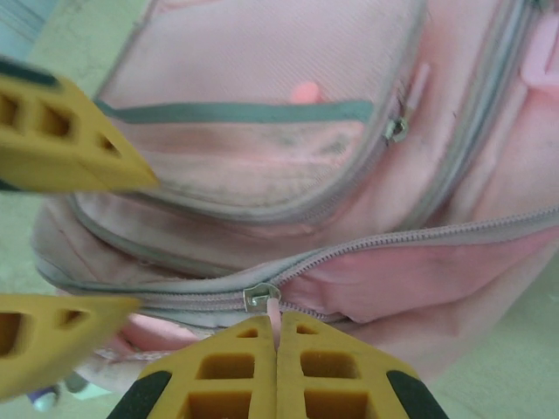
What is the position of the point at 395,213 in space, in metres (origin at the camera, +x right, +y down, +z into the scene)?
(0.054, 0.002, 0.160)

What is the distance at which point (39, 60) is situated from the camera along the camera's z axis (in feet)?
1.747

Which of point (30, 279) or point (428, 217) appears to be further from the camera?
point (30, 279)

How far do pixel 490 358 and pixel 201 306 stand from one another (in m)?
0.146

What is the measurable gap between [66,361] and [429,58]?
0.648ft

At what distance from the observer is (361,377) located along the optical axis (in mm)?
63

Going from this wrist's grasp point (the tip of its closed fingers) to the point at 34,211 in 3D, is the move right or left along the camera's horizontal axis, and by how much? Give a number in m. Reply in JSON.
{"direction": "left", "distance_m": 0.291}

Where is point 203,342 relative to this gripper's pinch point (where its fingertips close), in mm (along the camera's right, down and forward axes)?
(-18, -6, -18)

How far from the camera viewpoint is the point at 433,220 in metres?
0.159

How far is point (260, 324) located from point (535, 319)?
0.158 meters

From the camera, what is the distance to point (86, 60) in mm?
465

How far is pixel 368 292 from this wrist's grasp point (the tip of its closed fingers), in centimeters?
6.1

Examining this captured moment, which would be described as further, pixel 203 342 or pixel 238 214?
pixel 238 214

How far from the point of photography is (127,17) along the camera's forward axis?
1.492ft

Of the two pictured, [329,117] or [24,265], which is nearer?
[329,117]

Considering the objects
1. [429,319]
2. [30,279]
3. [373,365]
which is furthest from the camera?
[30,279]

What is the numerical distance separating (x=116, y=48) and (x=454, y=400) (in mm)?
507

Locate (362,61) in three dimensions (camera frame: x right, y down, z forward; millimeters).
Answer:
(45, -81, 188)

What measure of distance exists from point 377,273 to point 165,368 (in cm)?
9.7

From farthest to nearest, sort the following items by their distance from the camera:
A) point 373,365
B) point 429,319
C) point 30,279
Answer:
point 30,279
point 429,319
point 373,365

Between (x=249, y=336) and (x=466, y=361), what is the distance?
148mm

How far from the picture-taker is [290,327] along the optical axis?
0.083 metres

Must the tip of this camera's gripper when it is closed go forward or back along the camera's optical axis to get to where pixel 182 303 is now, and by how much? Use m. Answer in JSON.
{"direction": "forward", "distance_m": 0.051}

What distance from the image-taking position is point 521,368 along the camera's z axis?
164 millimetres

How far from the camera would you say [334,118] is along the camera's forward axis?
18.2cm

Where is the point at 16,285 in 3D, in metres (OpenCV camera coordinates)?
(-0.288, 0.084, 0.366)

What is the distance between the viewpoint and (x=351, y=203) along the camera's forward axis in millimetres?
170
